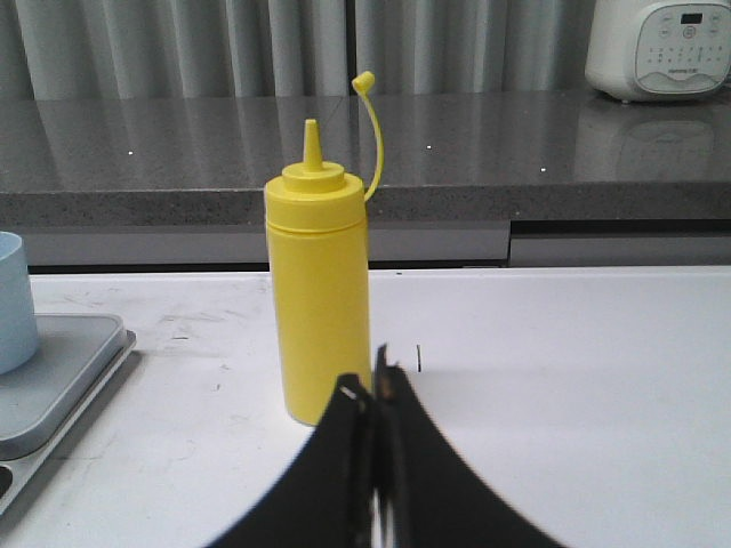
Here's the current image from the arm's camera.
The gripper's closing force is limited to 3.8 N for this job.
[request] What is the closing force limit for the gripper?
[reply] 3.8 N
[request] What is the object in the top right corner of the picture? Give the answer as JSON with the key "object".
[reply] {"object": "white appliance with a control panel"}
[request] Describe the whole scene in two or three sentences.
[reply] A yellow squeeze bottle with a pointed nozzle and an attached cap stands on a white surface, with dark gripper fingers reaching toward it from the bottom of the view. On the left, a light blue, cup-like object sits on a grey, flat item with rounded corners. Behind them is a dark, shiny counter with a white appliance on it at the right and grey panels at the back.
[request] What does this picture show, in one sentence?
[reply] A gripper is in front of a yellow squeeze bottle on a white surface, with a dark counter and a white appliance in the background.
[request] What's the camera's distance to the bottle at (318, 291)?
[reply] 33.8 centimetres
